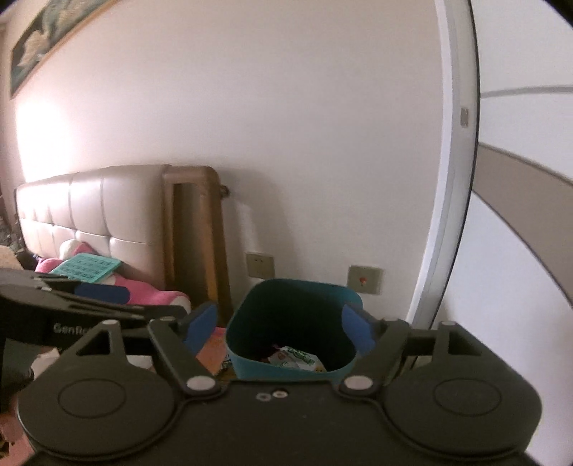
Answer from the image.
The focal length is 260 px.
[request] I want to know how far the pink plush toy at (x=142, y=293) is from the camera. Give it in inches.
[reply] roughly 25.3 in
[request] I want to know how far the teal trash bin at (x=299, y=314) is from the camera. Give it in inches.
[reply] roughly 21.8 in
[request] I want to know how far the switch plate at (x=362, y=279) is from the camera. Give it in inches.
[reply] roughly 25.7 in
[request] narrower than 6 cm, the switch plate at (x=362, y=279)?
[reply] no
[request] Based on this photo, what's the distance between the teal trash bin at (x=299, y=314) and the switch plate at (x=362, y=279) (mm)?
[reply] roughly 209 mm
